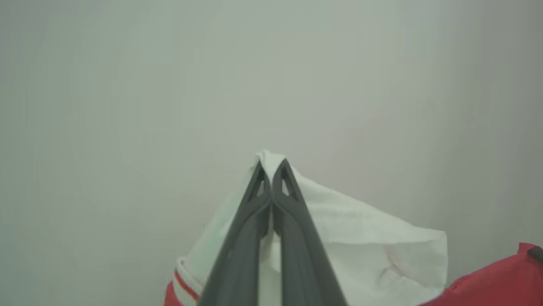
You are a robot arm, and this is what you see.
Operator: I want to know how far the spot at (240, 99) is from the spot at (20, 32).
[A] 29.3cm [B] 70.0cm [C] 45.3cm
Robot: A
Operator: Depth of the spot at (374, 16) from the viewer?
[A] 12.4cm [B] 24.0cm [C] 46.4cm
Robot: C
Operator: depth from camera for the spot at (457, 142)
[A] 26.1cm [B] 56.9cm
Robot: B
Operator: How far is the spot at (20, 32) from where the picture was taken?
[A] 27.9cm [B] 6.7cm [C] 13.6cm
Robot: A
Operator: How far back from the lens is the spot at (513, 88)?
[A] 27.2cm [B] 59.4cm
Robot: B
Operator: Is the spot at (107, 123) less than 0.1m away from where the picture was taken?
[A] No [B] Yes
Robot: A
